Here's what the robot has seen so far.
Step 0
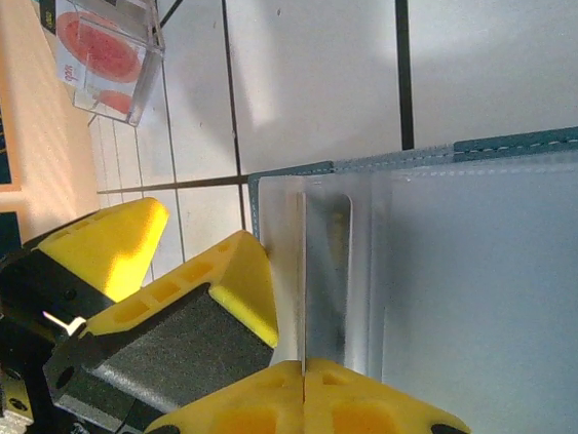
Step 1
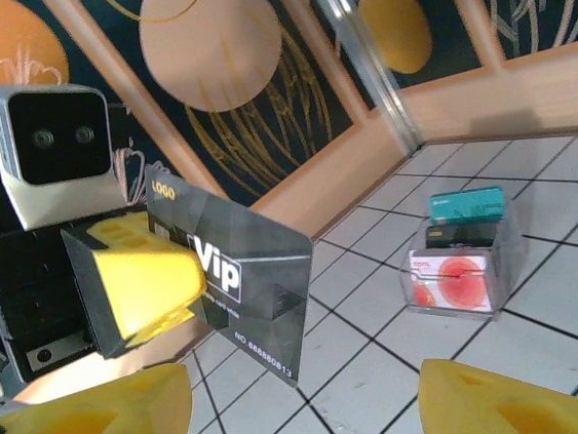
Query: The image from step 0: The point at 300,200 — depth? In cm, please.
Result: The depth is 13.3 centimeters.
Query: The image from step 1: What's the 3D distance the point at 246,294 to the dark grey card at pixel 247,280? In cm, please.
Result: About 0.5 centimeters, straight-line.
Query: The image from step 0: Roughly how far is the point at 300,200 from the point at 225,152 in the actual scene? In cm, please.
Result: approx 7.7 centimeters
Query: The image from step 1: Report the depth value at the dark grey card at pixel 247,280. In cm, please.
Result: Around 12.9 centimeters.
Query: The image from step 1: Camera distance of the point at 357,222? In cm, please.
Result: About 72.2 centimeters.
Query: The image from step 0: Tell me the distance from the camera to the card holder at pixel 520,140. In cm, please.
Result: 7.6 centimeters, roughly.
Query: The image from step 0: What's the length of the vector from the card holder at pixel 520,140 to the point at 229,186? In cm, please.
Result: Just about 14.1 centimeters.
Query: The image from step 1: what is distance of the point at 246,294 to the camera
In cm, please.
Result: About 13.1 centimeters.
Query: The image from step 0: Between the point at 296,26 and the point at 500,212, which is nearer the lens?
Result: The point at 500,212.
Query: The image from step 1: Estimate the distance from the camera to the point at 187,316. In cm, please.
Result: I'd estimate 17.6 centimeters.
